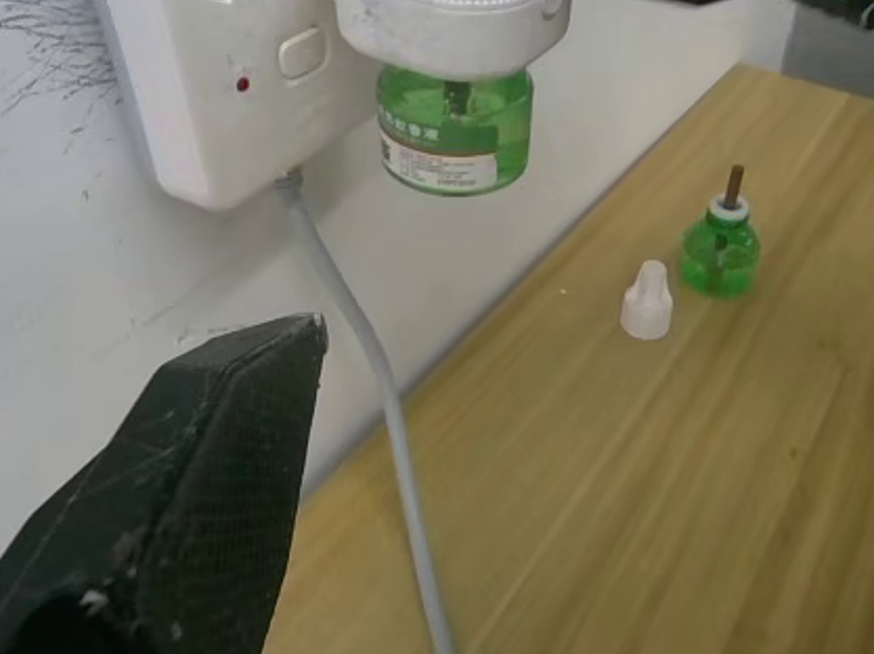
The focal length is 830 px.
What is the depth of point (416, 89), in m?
0.197
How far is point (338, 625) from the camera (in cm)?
31.3
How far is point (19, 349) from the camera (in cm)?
21.7
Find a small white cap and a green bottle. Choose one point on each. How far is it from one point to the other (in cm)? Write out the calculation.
Small white cap: at (648, 304), depth ≈ 42.3 cm
Green bottle: at (451, 135), depth ≈ 20.1 cm
Difference in the image plane ≈ 9.1 cm
Depth difference = 42.3 − 20.1 = 22.2 cm
Distance = √(difference in the image plane² + depth difference²) = √(9.1² + 22.2²) = 24.0 cm
